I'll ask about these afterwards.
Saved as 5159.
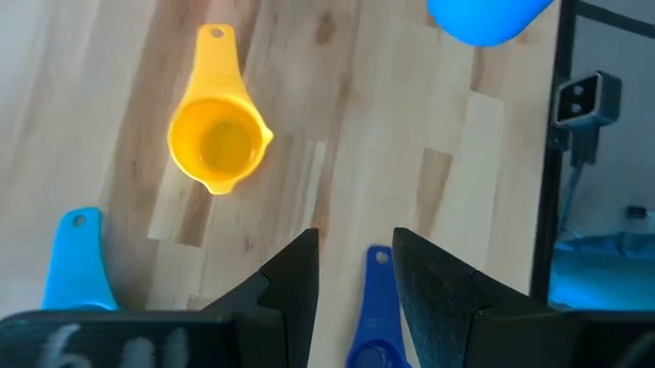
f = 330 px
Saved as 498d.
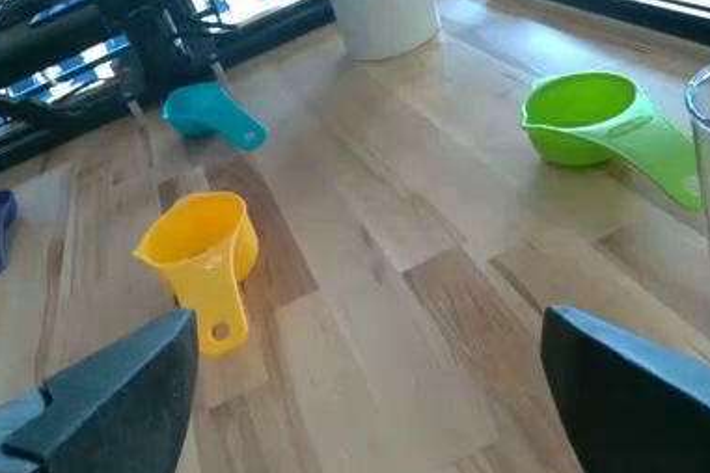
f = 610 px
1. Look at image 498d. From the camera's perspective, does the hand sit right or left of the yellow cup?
Right.
